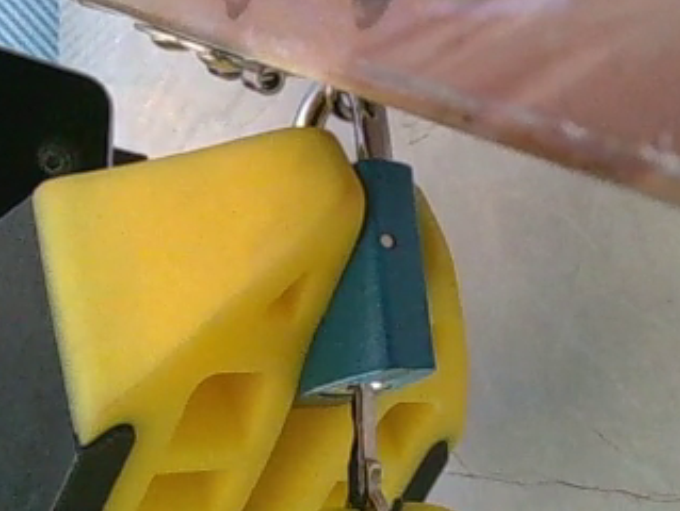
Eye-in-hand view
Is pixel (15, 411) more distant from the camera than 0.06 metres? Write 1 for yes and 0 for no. 1
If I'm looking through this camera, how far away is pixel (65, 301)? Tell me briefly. In this image, the depth of pixel (65, 301) is roughly 0.092 metres.
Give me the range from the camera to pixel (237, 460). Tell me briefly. The camera is separated from pixel (237, 460) by 0.099 metres.
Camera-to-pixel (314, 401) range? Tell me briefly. From the lens, pixel (314, 401) is about 0.104 metres away.
